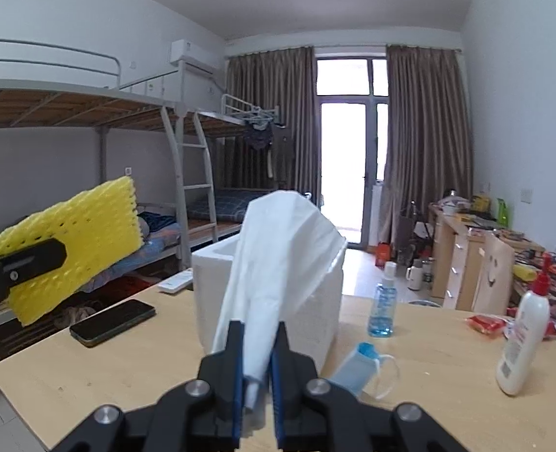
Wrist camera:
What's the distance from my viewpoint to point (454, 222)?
Roughly 1.98 m.
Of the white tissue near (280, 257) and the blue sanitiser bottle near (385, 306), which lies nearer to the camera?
The white tissue.
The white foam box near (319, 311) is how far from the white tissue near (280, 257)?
Roughly 0.20 m.
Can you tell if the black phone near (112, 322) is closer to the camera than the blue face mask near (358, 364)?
No.
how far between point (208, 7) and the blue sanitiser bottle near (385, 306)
Roughly 3.93 m.
